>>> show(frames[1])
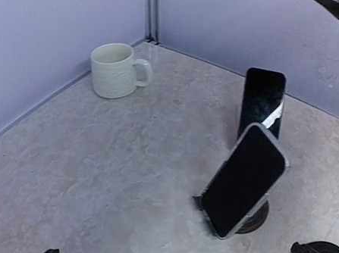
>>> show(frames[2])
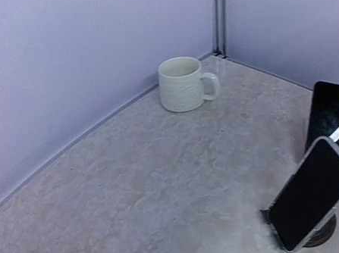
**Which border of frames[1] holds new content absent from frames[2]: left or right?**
Right.

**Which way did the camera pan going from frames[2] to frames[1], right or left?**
Right.

